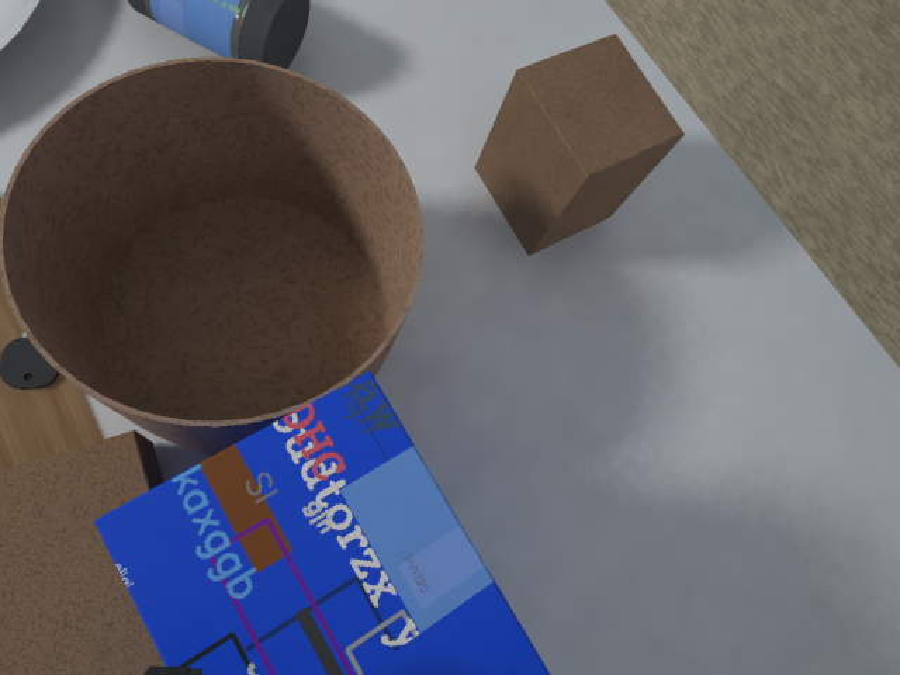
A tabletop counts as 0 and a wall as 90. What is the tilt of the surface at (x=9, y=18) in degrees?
about 25°
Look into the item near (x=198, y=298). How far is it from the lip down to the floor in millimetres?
about 110 mm
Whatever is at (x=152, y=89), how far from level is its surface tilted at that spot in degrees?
about 90°
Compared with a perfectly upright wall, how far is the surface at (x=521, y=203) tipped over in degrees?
about 0°
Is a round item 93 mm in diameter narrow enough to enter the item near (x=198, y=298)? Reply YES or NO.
YES
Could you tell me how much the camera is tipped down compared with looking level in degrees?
about 69°
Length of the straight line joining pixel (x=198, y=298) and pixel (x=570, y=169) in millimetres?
about 206 mm
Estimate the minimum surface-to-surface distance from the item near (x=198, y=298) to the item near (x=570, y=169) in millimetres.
about 88 mm
